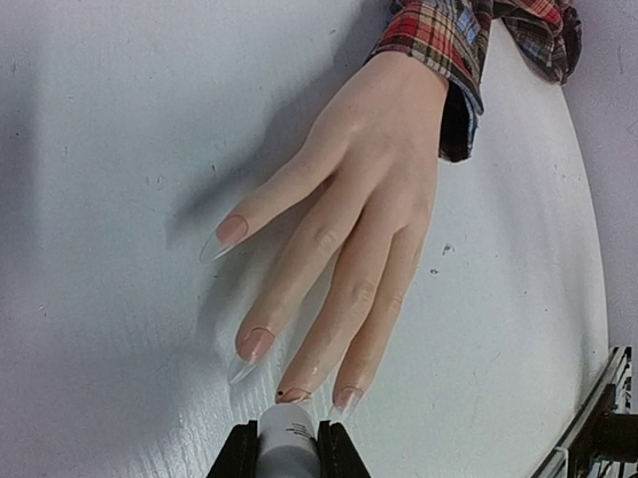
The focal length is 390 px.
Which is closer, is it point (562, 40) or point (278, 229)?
point (278, 229)

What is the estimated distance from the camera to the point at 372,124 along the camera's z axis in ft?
0.505

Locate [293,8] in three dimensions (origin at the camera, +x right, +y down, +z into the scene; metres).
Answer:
(-0.013, -0.132, 0.197)

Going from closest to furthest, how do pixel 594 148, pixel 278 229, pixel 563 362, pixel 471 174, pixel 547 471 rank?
pixel 278 229 → pixel 471 174 → pixel 547 471 → pixel 563 362 → pixel 594 148

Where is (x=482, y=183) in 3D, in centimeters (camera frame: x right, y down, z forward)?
(12.6, -4.2, 28.0)

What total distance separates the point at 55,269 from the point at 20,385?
43 millimetres

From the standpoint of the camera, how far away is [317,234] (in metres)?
0.136

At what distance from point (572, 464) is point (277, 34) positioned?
1.584ft

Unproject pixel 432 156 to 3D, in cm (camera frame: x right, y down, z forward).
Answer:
(5.6, -4.0, 18.4)

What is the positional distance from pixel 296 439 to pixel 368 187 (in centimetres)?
9.7

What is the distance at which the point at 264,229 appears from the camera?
0.165 meters

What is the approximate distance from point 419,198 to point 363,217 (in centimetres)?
3.3

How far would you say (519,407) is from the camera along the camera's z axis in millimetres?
278

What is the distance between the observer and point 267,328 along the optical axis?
126 millimetres

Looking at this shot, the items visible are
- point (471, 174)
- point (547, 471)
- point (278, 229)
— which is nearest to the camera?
point (278, 229)

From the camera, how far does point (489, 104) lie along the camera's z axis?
0.316m

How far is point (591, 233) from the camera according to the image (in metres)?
0.467

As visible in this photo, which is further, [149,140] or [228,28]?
[228,28]

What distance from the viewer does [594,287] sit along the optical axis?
1.474 ft

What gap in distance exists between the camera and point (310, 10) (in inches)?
8.06

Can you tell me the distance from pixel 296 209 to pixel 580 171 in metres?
0.507

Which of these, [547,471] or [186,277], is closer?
[186,277]

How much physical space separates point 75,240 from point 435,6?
0.223m
